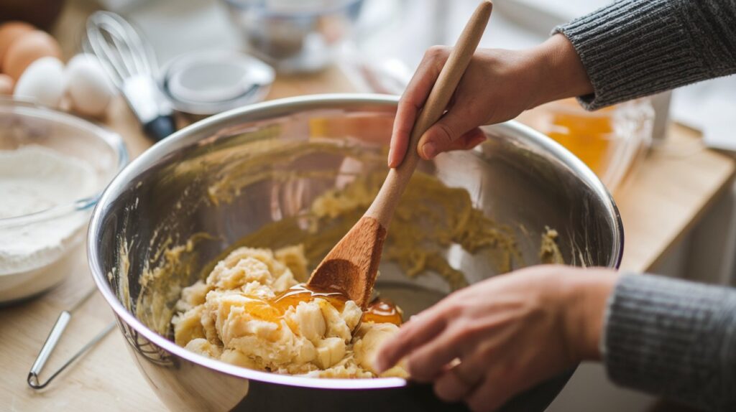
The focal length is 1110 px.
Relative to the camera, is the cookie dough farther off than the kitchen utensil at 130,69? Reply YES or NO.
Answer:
NO
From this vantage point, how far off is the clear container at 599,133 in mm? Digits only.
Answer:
874
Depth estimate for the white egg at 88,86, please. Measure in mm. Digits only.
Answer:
969
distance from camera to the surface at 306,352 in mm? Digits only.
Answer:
700
